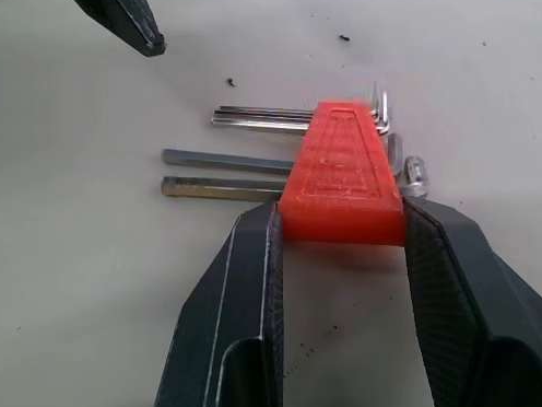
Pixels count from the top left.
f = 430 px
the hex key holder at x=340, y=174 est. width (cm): 2
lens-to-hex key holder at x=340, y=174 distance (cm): 10
